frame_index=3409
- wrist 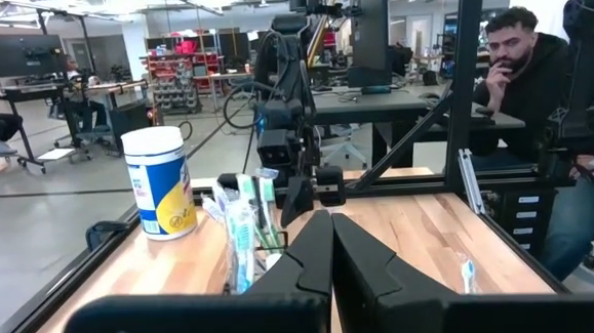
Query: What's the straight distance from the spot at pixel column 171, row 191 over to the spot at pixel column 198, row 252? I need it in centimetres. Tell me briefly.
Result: Close to 12.6 cm.
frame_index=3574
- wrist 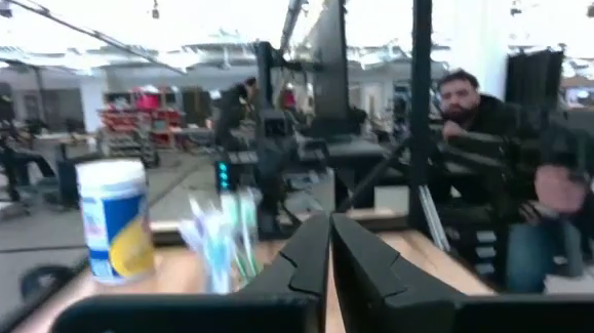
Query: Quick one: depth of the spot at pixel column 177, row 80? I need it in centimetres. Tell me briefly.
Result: Somewhere near 424.6 cm.
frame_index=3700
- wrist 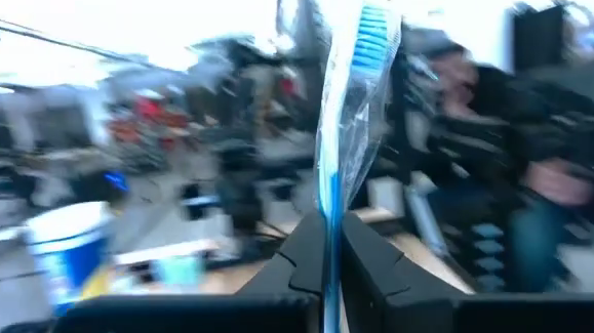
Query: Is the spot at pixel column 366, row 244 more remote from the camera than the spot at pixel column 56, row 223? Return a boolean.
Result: False
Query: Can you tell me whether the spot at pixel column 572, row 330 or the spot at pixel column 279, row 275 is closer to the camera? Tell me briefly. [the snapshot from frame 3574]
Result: Should be the spot at pixel column 572, row 330.
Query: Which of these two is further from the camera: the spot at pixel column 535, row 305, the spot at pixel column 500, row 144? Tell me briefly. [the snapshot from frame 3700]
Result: Farther: the spot at pixel column 500, row 144
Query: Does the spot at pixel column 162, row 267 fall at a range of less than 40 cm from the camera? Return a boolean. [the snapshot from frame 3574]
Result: False
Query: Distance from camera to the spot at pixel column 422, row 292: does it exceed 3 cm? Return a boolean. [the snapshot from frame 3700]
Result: True
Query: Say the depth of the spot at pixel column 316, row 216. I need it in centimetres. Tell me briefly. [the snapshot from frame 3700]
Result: Approximately 10.1 cm.
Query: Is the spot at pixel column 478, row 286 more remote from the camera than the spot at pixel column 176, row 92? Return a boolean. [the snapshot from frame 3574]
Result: False
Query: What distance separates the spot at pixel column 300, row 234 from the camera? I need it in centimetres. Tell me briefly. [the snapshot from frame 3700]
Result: The camera is 8.7 cm from the spot at pixel column 300, row 234.
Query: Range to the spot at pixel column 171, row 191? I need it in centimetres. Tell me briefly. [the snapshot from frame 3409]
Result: I'd say 59.5 cm.
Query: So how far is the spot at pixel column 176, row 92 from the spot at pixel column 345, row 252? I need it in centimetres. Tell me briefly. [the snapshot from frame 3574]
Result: Looks like 456.5 cm.
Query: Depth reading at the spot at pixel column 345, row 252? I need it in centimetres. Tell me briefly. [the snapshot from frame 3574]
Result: About 8.4 cm.
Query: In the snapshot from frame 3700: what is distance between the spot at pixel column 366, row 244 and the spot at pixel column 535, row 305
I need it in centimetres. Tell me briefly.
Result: roughly 4.7 cm
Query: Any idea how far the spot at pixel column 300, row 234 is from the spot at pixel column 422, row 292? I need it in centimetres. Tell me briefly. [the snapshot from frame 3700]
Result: About 3.6 cm, straight-line.
